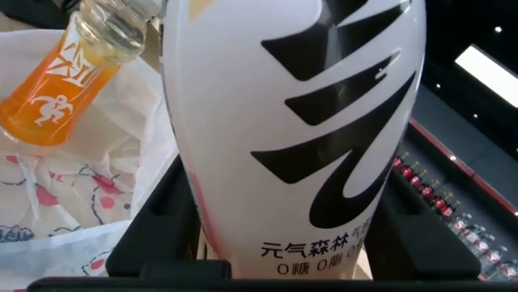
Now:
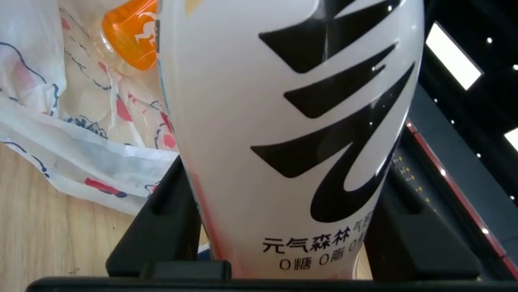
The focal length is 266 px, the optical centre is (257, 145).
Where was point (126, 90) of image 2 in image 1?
[47, 171]
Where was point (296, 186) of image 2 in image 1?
moved
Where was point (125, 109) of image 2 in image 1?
[49, 194]
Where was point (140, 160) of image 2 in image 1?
[70, 245]
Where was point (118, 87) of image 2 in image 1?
[35, 173]
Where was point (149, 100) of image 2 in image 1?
[76, 170]
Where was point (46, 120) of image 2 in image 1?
out of view
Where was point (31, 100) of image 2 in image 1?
out of view
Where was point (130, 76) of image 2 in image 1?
[49, 153]
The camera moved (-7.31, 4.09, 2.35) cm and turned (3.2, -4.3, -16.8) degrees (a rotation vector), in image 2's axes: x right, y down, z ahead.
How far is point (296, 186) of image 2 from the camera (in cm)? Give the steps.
Match in image 1: it moved, so can't triangulate
Depth ≈ 6.4 cm
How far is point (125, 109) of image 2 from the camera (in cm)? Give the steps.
Match in image 1: (49, 194)
Lens distortion: small
With the camera's turn undone = (49, 194) rotated by (-3.2, 4.3, 16.8) degrees = (71, 150)
Disparity in x = 71 - 125 = -54 px
Pixels from centre = 71 - 257 = -186 px
Depth = (focal length * move right - pixels from centre * move ahead) / disparity = (266 * (-7.31) - (-186) * 2.35) / (-54) = (-1944.46 - (-437.1)) / (-54) = -1507.36 / (-54) = 27.9 cm
